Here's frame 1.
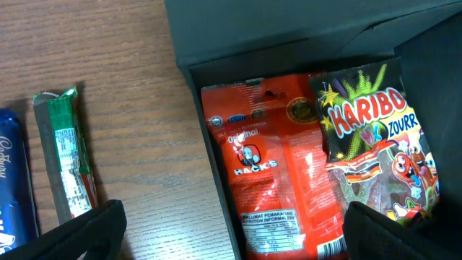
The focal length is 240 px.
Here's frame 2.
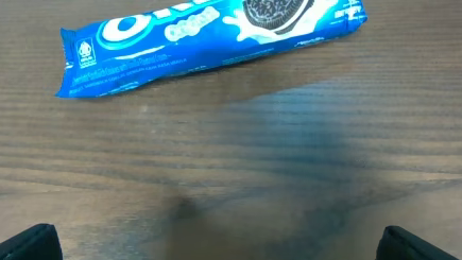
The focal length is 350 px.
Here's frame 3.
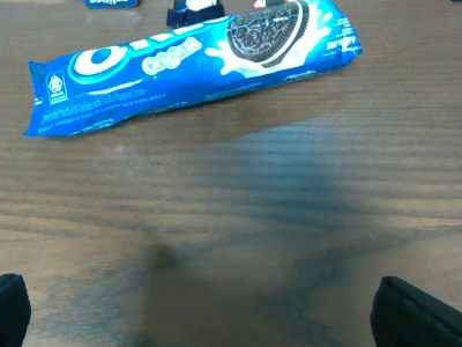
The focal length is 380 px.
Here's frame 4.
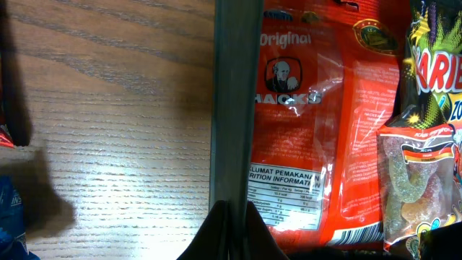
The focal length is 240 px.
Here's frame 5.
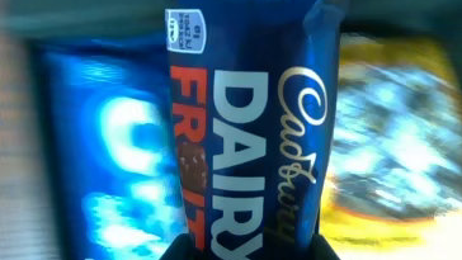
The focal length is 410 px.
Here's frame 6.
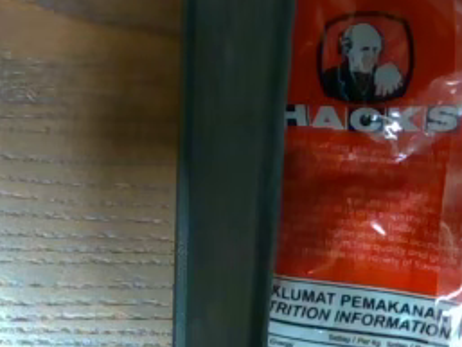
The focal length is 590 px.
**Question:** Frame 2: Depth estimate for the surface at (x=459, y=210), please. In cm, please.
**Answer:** Looking through the camera, the surface at (x=459, y=210) is about 18.0 cm away.

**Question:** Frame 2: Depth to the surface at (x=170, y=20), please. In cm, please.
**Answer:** In camera coordinates, the surface at (x=170, y=20) has a depth of 19.0 cm.

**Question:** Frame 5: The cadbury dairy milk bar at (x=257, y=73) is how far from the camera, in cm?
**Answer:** Looking through the camera, the cadbury dairy milk bar at (x=257, y=73) is about 7.1 cm away.

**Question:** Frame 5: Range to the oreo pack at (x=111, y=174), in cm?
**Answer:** The oreo pack at (x=111, y=174) sits 15.3 cm from the camera.

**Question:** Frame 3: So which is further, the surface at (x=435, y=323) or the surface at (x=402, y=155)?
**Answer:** Between the surface at (x=435, y=323) and the surface at (x=402, y=155), the greater distance from the camera belongs to the surface at (x=402, y=155).

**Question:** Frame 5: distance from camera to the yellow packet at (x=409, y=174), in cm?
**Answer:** The estimated depth of the yellow packet at (x=409, y=174) from the camera is 17.8 cm.

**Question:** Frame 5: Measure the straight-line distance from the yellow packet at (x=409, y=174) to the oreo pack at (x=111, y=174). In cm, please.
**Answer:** The yellow packet at (x=409, y=174) and the oreo pack at (x=111, y=174) sit about 12.4 cm from each other.

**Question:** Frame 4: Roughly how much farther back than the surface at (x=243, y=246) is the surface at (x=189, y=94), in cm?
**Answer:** Along the optical axis, the surface at (x=189, y=94) is offset behind the surface at (x=243, y=246) by 6.8 cm.

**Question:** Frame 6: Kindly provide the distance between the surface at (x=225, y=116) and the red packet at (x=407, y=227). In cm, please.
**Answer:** The vector from the surface at (x=225, y=116) to the red packet at (x=407, y=227) has a length of 4.4 cm.

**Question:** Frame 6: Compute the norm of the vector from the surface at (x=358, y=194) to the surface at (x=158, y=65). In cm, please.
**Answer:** Measured point to point, the surface at (x=358, y=194) and the surface at (x=158, y=65) are 5.5 cm apart.

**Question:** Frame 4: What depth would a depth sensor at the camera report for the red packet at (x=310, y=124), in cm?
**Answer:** From the look of it, the red packet at (x=310, y=124) is 11.2 cm from the camera.

